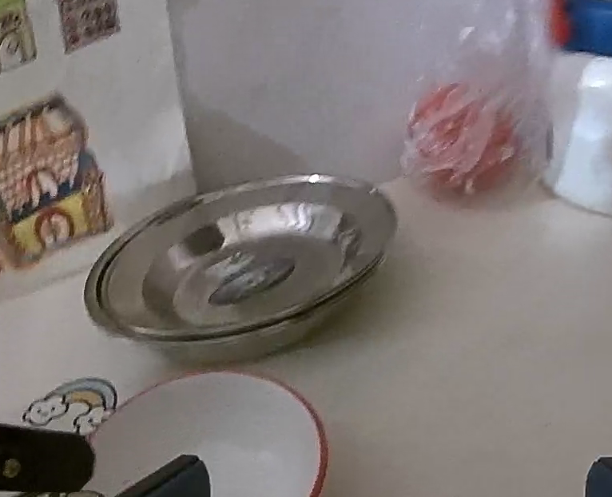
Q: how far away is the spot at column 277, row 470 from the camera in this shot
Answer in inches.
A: 8.3 in
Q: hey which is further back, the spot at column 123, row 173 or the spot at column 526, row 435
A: The spot at column 123, row 173
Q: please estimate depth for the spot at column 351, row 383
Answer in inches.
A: 9.8 in
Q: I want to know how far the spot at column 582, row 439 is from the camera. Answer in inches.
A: 7.7 in
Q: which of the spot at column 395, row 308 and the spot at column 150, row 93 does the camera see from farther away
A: The spot at column 150, row 93
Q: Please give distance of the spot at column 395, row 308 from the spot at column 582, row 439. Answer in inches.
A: 4.7 in
